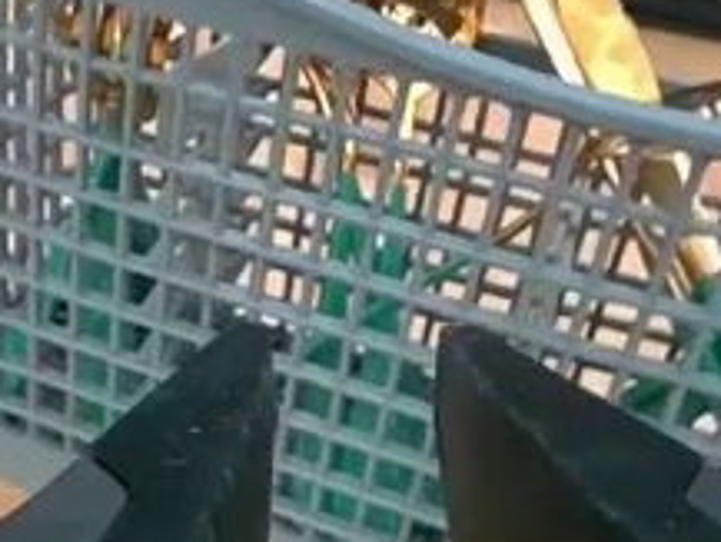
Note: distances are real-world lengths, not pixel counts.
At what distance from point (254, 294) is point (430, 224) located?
0.048m

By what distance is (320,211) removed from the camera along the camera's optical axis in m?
0.236

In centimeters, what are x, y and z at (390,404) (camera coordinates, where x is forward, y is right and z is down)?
(25.9, 0.6, 3.1)

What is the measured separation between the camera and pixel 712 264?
232mm

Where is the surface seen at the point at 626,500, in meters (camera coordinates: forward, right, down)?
(0.071, 0.016, 0.014)

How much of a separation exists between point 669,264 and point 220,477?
0.550 feet

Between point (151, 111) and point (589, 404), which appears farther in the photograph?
point (151, 111)

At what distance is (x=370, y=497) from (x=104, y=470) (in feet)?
0.686

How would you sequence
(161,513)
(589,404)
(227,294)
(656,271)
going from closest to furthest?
(161,513) < (589,404) < (656,271) < (227,294)

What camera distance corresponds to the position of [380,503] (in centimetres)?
27.6

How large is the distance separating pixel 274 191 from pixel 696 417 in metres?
0.105

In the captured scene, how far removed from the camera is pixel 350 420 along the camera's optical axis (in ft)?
0.890

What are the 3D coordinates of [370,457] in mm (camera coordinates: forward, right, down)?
(269, 1, 45)

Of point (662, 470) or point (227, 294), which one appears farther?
point (227, 294)

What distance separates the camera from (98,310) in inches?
10.70

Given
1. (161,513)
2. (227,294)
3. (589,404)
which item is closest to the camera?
(161,513)

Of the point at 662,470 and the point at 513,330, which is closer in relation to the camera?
the point at 662,470

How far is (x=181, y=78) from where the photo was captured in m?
0.228

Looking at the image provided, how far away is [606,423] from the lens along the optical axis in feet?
0.275

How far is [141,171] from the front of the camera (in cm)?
25.0

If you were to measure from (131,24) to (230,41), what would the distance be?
0.075ft

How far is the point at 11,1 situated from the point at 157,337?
0.296 feet

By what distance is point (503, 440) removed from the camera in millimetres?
83
